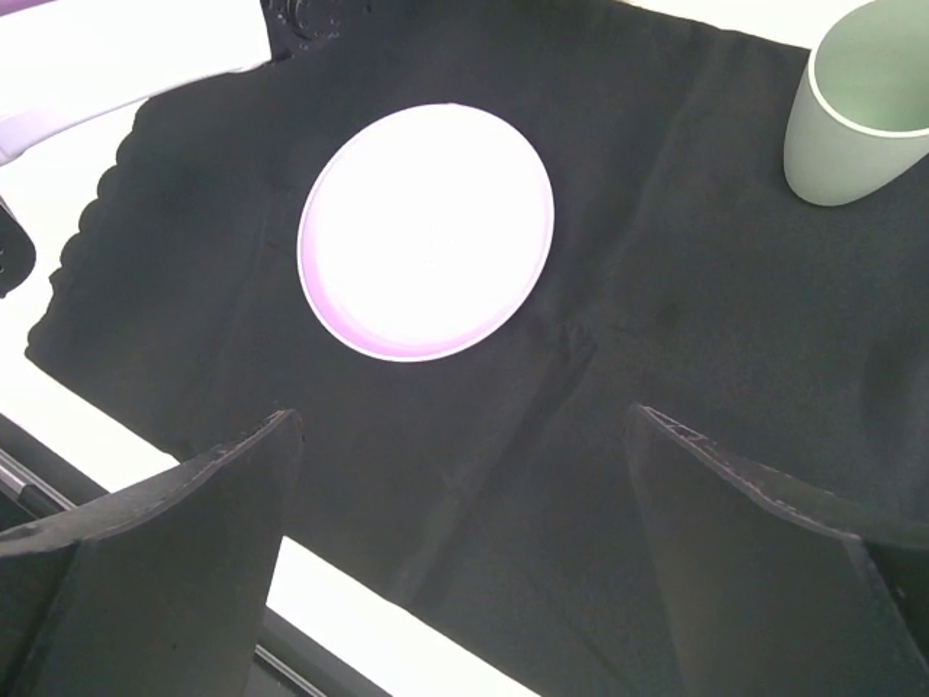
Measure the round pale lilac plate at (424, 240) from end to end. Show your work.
Physical size: about 19.7 cm
Edges: (328, 329), (522, 135)
Size in the image = sqrt((522 - 328)^2 + (329 - 135)^2) = 274 px
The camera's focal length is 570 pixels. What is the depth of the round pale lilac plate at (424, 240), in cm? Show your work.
Distance = focal length * physical size / size in the image = 570 * 19.7 / 274 = 41.0 cm
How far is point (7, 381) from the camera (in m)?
0.539
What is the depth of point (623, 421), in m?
0.366
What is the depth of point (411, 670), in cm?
37.6
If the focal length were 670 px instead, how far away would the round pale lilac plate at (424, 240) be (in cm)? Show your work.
Distance = focal length * physical size / size in the image = 670 * 19.7 / 274 = 48.2 cm
